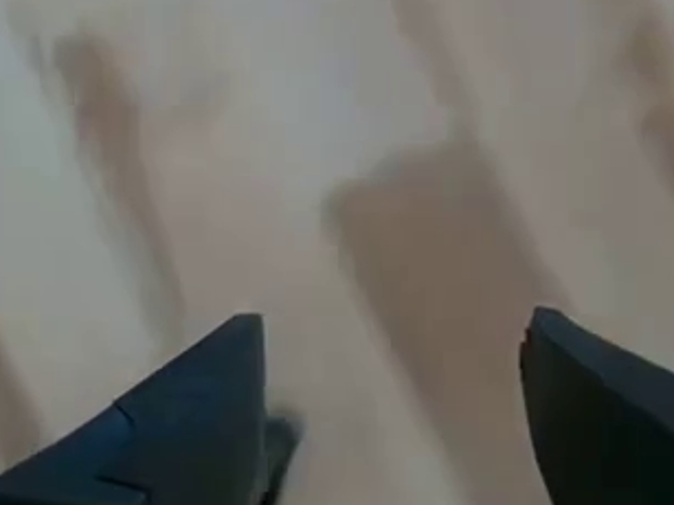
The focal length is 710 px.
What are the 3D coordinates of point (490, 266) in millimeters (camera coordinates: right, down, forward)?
(36, 3, 167)

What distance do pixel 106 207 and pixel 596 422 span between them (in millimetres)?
132

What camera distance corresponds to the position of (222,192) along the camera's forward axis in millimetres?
173

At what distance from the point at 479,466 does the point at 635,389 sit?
0.323 feet

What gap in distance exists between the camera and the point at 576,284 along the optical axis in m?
0.17

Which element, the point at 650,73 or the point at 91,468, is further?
the point at 650,73

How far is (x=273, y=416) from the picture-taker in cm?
17.5

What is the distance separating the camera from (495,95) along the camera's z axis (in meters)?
0.17

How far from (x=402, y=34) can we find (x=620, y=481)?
118 millimetres

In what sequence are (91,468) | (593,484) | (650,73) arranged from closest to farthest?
1. (91,468)
2. (593,484)
3. (650,73)

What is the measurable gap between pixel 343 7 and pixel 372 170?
3.9 centimetres

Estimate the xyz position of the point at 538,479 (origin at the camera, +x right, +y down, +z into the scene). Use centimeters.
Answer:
(4.7, 5.3, 16.9)

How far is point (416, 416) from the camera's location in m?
0.17

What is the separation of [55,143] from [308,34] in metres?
0.07

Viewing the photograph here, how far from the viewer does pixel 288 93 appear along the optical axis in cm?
17.0

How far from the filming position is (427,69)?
0.545 ft

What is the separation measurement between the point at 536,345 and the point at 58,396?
0.13 meters

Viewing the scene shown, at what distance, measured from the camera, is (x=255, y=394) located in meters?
0.09

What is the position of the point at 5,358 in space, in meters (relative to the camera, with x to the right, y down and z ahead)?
(-0.084, 0.027, 0.181)

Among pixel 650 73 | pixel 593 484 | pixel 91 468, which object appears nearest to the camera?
pixel 91 468

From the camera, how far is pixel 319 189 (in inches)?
6.71

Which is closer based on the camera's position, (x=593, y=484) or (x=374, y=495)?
(x=593, y=484)
